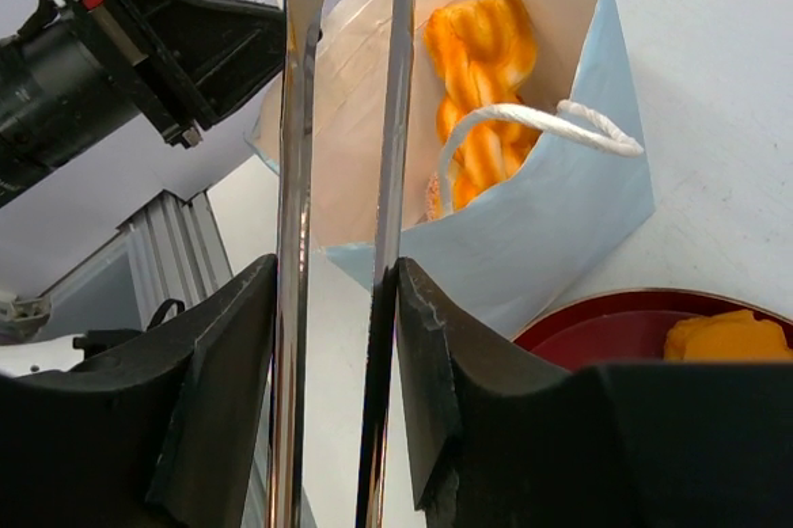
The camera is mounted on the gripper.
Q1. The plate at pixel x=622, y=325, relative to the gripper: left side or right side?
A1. right

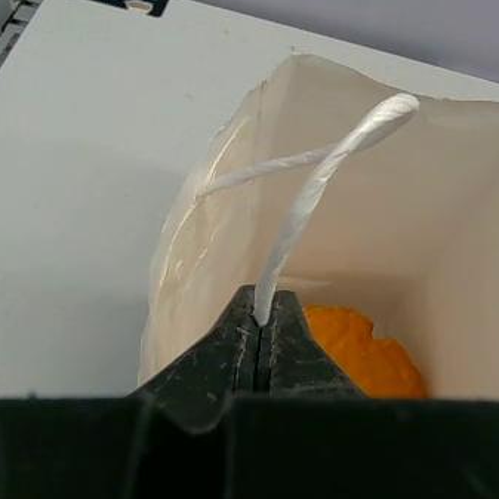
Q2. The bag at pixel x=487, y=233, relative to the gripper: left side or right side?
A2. right

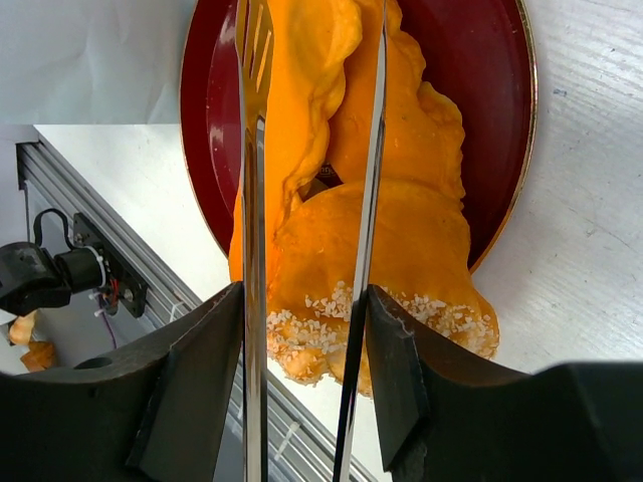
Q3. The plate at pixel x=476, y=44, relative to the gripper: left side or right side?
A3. right

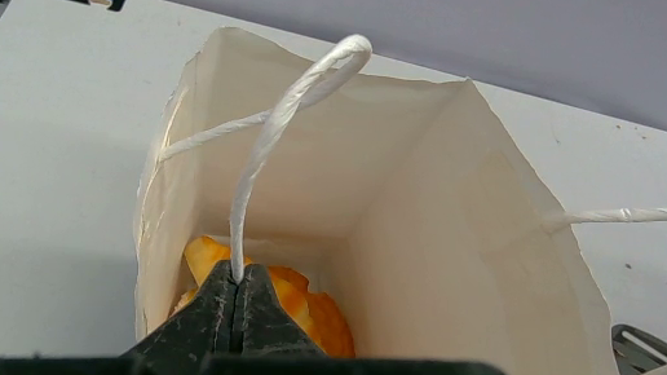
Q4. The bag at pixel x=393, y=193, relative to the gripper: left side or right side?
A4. right

